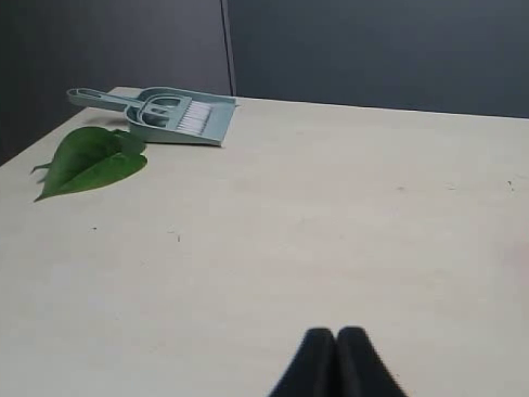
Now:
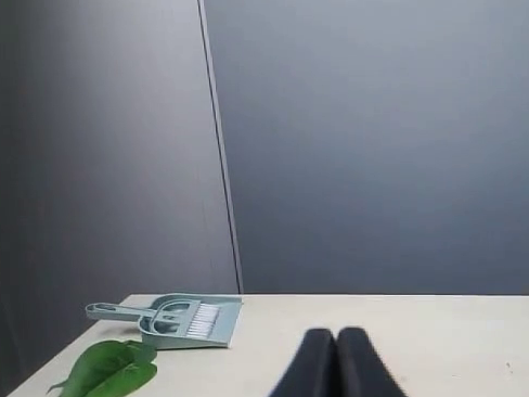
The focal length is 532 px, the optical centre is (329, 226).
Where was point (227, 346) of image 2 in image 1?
[220, 145]
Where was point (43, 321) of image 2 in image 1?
[27, 115]
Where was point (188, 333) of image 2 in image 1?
[178, 128]
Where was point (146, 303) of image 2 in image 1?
[134, 94]
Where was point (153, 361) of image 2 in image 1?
[142, 153]
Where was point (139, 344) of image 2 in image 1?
[127, 134]
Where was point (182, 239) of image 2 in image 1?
[171, 35]
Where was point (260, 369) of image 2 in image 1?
[254, 169]
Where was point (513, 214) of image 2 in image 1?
out of view
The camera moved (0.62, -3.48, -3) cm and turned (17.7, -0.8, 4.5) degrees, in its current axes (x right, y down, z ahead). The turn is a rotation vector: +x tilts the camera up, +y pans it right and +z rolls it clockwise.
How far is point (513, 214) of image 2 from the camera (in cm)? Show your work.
Same point in image 1: out of view, so can't triangulate
Estimated depth ~ 88.8 cm
